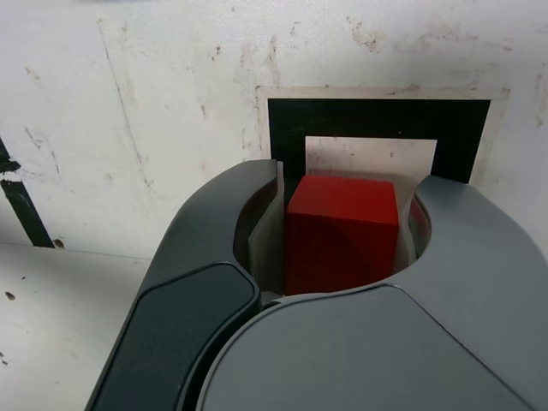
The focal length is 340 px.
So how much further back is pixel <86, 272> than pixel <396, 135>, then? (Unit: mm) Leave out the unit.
103
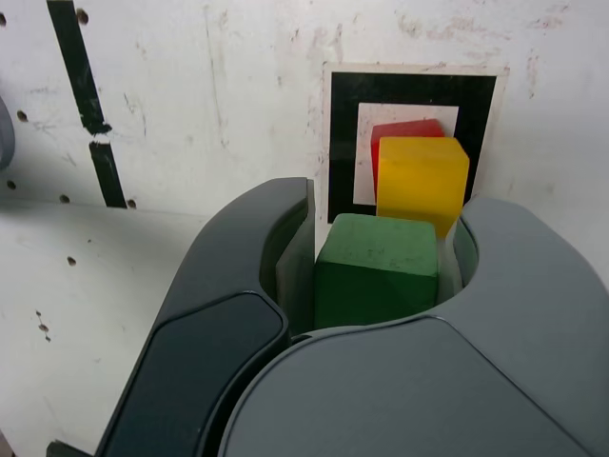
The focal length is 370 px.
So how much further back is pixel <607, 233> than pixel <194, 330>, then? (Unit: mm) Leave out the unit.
171
